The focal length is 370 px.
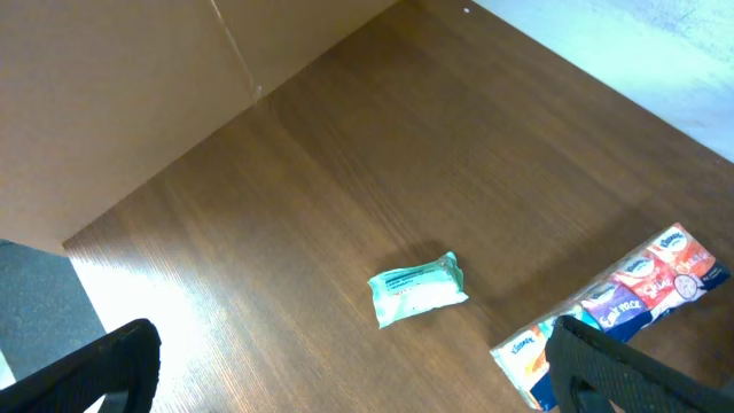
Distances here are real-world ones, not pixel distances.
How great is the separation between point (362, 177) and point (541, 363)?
0.33 meters

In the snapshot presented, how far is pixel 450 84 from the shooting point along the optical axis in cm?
61.9

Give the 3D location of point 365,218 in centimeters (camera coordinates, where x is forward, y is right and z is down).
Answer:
(53.9, -0.4, 1.5)

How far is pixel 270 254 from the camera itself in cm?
53.3

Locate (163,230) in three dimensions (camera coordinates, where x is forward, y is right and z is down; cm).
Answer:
(56.7, -31.3, 3.4)

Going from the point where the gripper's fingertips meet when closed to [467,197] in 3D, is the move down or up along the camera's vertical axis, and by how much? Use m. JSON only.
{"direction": "up", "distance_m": 0.048}

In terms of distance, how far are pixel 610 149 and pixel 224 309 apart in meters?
0.60

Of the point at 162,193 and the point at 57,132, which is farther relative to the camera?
the point at 162,193

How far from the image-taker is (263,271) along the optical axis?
0.52m

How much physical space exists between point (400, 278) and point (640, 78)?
458 millimetres

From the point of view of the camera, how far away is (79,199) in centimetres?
54.7

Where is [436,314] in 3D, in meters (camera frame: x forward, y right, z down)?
(0.477, 0.088, 0.137)

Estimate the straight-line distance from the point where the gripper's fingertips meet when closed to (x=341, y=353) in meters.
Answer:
0.41

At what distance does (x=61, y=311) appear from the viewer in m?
1.43

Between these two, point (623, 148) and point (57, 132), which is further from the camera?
point (623, 148)

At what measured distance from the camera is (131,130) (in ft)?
1.74

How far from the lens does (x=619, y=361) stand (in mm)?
69

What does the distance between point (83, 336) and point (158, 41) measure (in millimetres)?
1388

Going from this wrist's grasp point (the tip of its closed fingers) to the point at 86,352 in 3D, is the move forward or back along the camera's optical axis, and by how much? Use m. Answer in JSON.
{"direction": "back", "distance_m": 0.022}

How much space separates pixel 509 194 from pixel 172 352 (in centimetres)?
51.1

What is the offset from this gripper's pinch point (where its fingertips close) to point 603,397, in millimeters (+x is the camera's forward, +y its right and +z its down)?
(-16, 51, 7)

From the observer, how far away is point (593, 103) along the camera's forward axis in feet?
1.89

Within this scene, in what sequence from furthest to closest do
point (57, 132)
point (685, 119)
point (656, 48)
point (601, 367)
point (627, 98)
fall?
point (627, 98)
point (685, 119)
point (656, 48)
point (57, 132)
point (601, 367)

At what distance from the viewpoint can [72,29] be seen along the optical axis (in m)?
0.40

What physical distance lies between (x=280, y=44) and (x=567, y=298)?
562 mm

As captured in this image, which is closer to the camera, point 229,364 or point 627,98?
point 229,364

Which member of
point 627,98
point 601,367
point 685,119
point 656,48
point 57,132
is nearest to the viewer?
point 601,367
